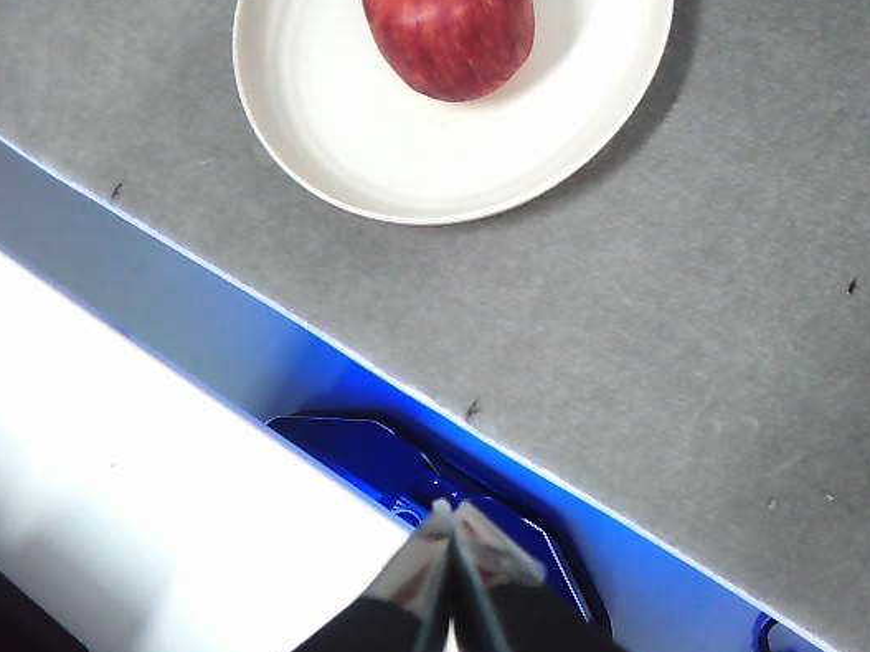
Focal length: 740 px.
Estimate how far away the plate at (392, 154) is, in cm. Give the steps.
Real span ≈ 18.3 cm
Edge pixels: (243, 107), (634, 107)
Span in pixels = 634 - 243 = 391 px
Distance = focal length × real span / span in pixels = 740 × 18.3 / 391 = 34.6 cm
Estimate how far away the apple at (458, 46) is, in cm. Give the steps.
Real span ≈ 6.5 cm
Edge pixels: (378, 46), (530, 46)
Span in pixels = 530 - 378 = 152 px
Distance = focal length × real span / span in pixels = 740 × 6.5 / 152 = 31.6 cm
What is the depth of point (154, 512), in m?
0.358
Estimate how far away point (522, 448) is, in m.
0.326
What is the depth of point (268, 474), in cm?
35.0
